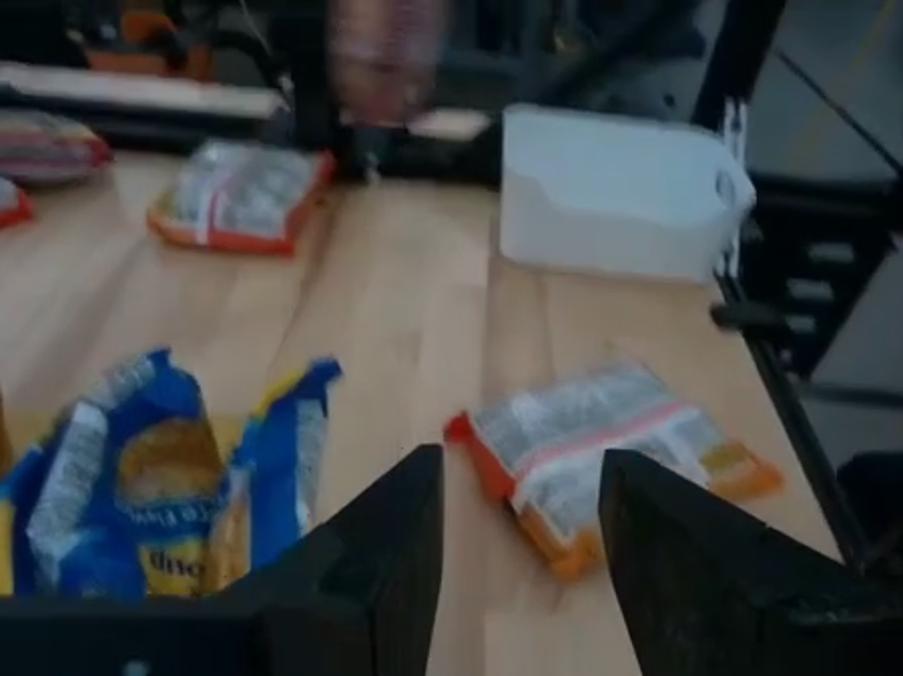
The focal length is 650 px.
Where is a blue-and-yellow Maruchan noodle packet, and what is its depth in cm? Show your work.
Position in the image: (263, 522)
Edges: (230, 466), (318, 486)
Span in pixels = sqrt((318 - 230)**2 + (486 - 466)**2) = 90 px
Real span ~ 3.1 cm
Depth = focal length * real span / span in pixels = 650 * 3.1 / 90 = 22.4 cm
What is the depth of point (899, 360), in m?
2.015
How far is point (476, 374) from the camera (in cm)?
43.1
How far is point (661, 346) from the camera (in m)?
0.479
